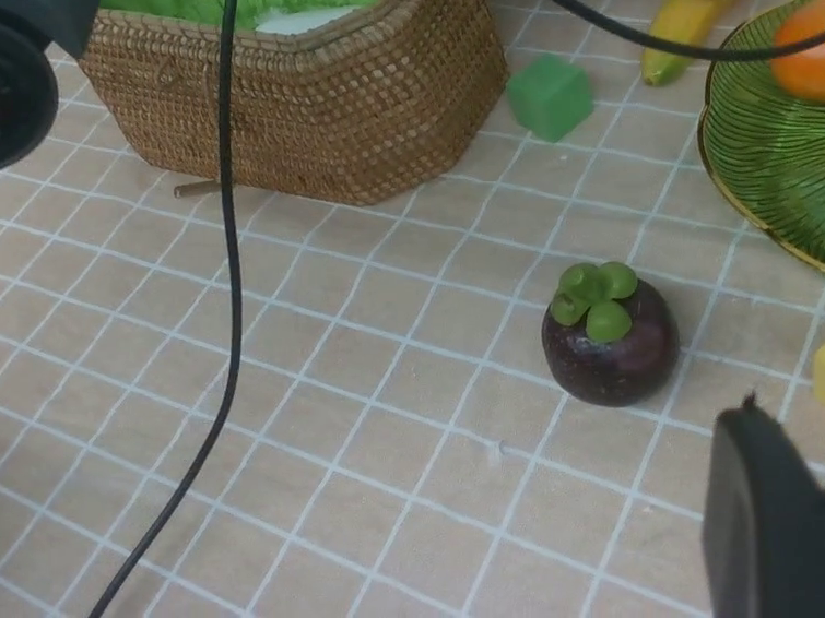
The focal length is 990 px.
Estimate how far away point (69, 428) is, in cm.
56.4
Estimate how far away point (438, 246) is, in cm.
57.5
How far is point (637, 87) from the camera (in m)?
0.616
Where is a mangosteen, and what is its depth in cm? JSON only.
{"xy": [607, 324], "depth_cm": 44.1}
